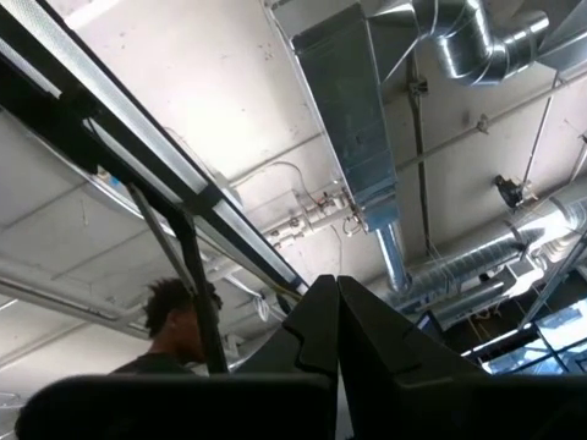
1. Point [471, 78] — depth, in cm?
About 235.2 cm.
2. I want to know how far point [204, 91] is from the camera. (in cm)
It's roughly 225.9 cm from the lens.
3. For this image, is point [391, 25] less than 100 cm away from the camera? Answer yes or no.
no
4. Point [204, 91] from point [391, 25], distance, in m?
roughly 1.064 m
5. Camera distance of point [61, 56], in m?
The depth is 0.861 m.
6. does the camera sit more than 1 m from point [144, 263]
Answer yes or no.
yes
